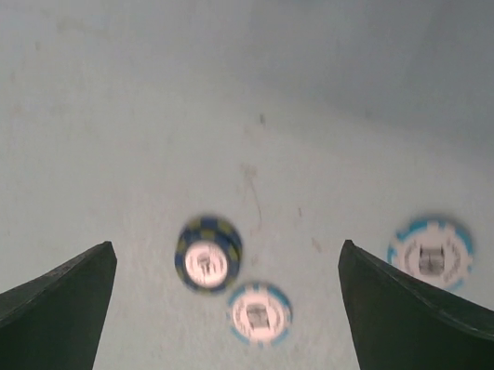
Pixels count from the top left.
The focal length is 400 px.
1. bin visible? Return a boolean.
False
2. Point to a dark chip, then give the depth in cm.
(208, 255), 23.7 centimetres
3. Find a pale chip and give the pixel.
(260, 312)
